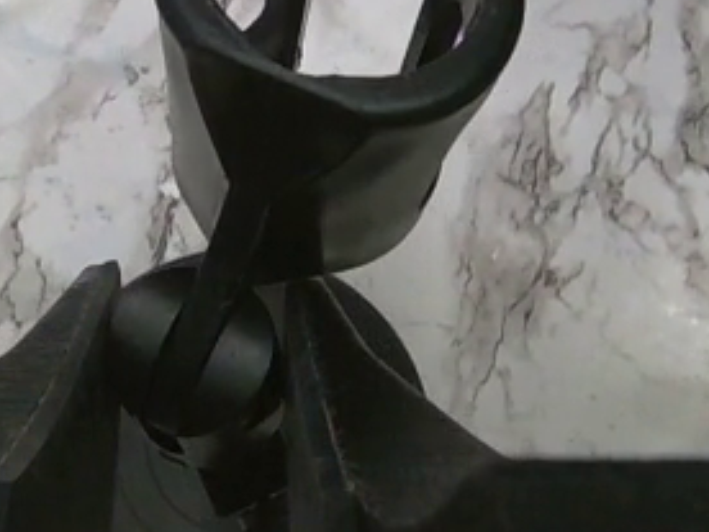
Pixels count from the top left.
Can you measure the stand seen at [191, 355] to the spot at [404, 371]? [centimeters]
18.9 cm
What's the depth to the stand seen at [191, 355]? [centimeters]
12.8 cm
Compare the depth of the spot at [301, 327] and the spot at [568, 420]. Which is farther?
The spot at [568, 420]
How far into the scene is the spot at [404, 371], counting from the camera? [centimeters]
31.3 cm
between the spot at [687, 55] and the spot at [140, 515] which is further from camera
The spot at [687, 55]
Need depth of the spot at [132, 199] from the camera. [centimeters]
32.6 cm
